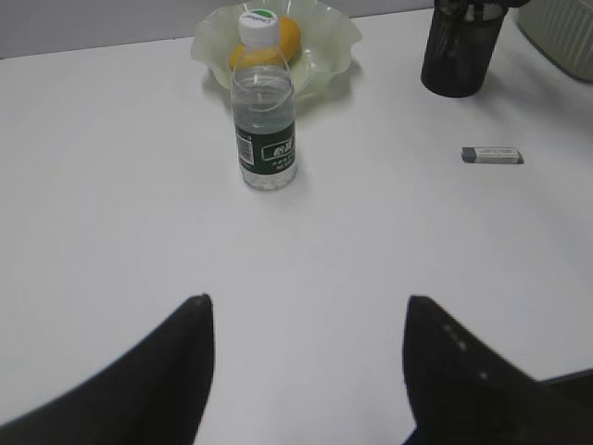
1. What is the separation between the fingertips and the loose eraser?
It's 0.434 meters.
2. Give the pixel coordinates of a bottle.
(264, 111)
